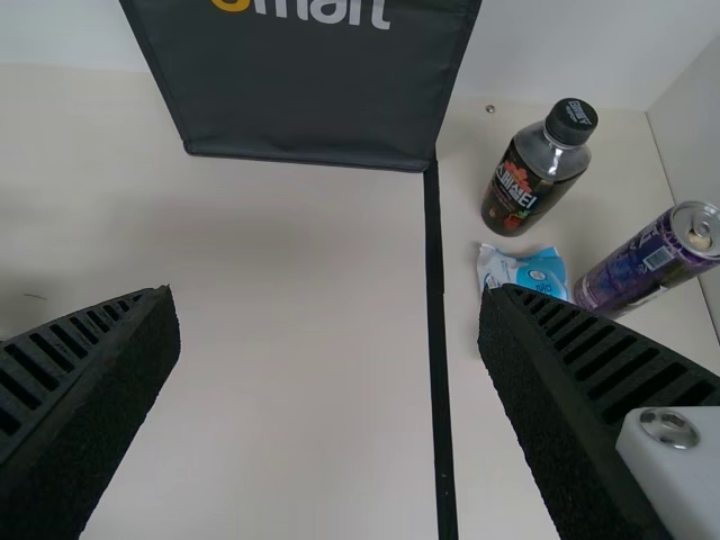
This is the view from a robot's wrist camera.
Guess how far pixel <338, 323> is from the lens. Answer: about 45 cm
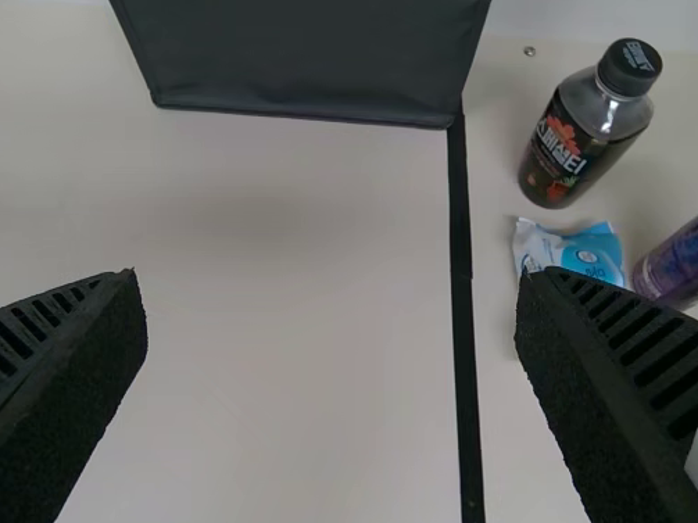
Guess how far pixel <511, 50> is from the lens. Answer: about 58 cm
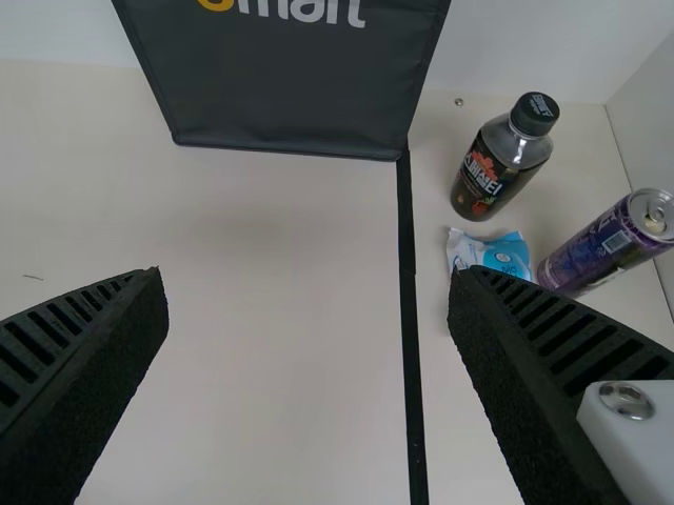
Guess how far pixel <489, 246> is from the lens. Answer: about 45 cm
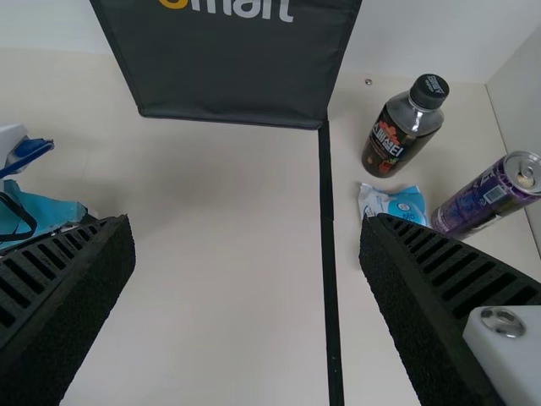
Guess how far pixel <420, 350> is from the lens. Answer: about 7 cm
